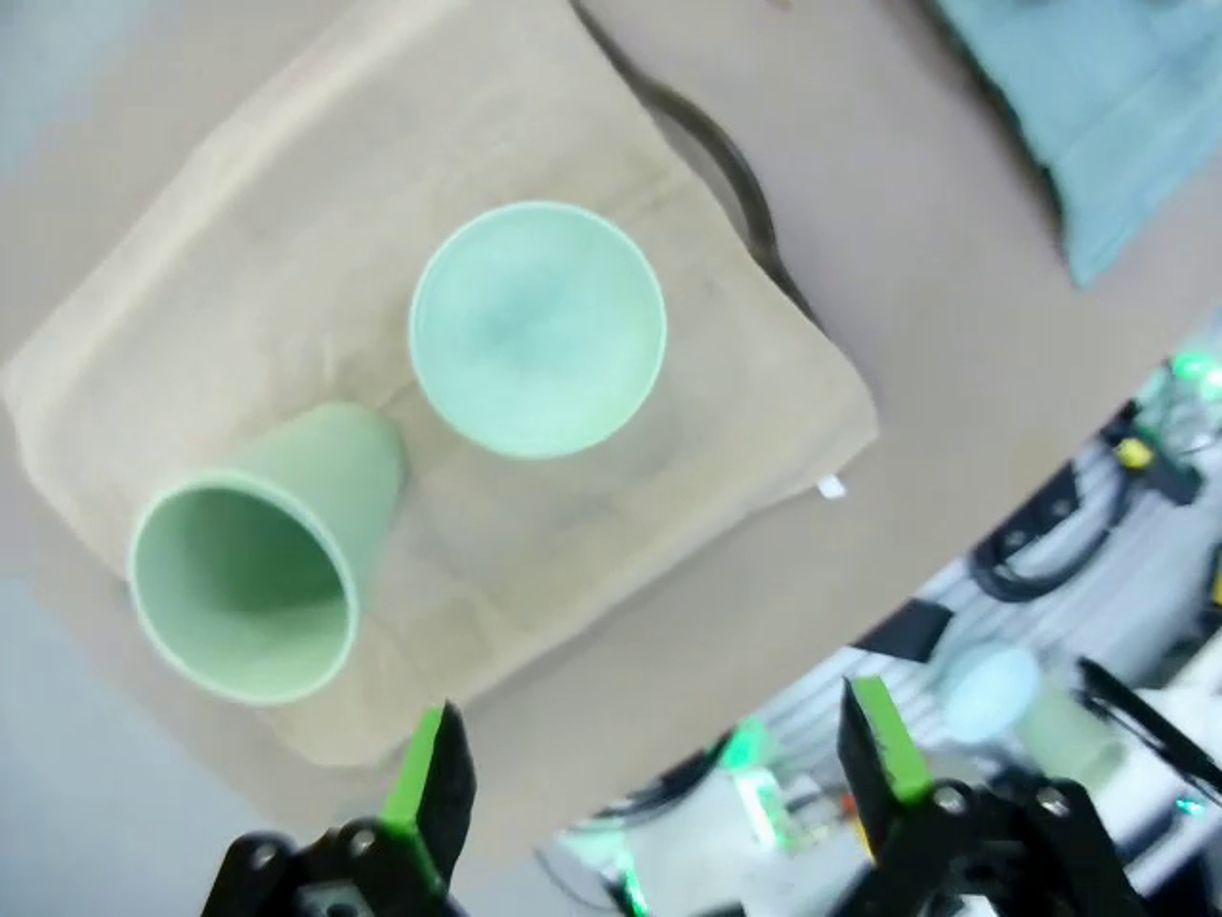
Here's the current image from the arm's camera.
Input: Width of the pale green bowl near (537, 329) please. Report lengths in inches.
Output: 4.5 in.
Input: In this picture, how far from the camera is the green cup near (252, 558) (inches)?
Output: 10.9 in.
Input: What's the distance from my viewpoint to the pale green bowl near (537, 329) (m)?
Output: 0.318 m.
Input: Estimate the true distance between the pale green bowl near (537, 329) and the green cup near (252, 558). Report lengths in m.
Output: 0.167 m.
